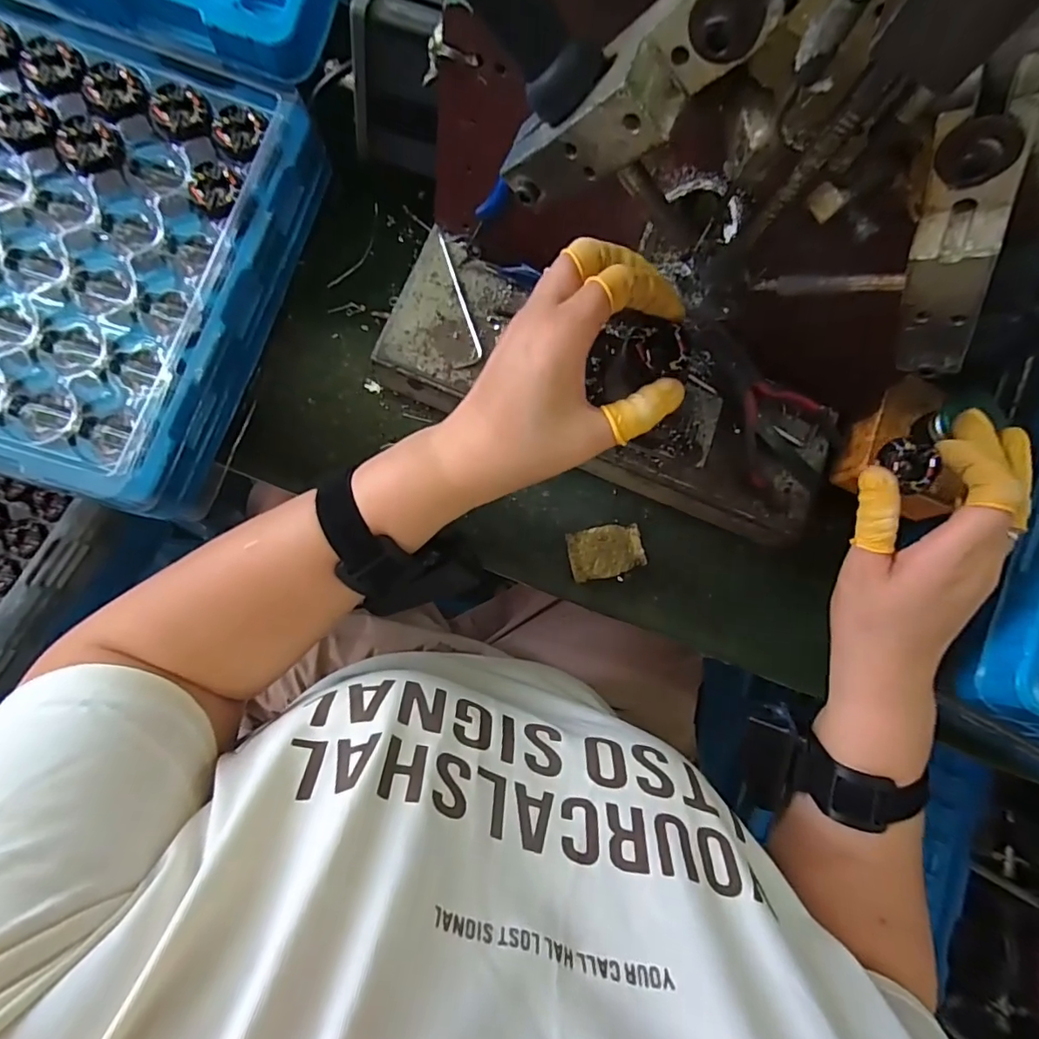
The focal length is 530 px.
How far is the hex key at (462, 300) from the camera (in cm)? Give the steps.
Edges: (440, 230), (457, 370)
Real size ≈ 9.0 cm
Size in pixels = √((457 - 440)² + (370 - 230)²) = 141 px
Depth = focal length × real size / size in pixels = 530 × 9.0 / 141 = 33.8 cm
